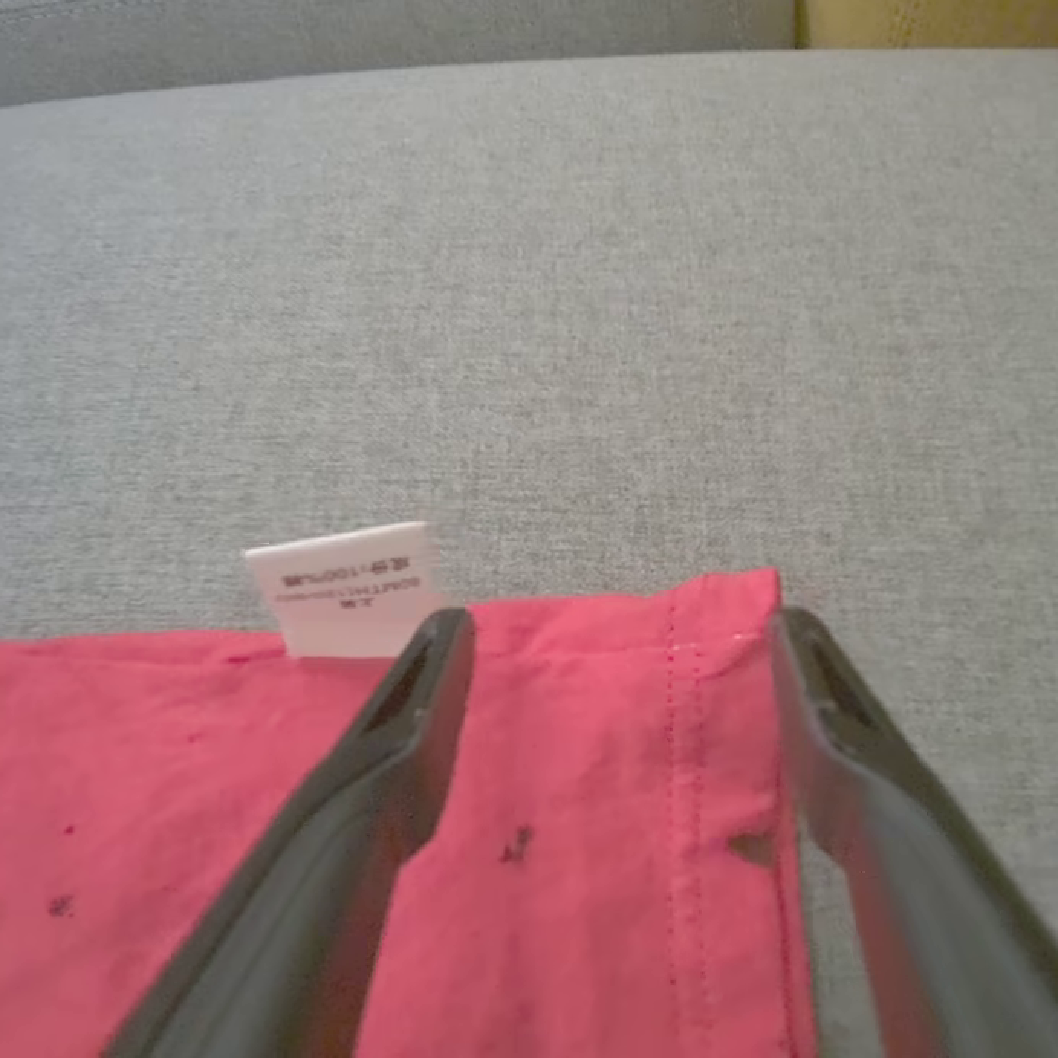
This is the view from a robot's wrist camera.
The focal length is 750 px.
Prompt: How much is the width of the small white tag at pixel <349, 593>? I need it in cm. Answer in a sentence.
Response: The small white tag at pixel <349, 593> measures 2.9 cm across.

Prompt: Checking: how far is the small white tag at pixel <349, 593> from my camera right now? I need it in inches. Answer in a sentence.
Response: The distance from the camera to the small white tag at pixel <349, 593> is 4.9 in.

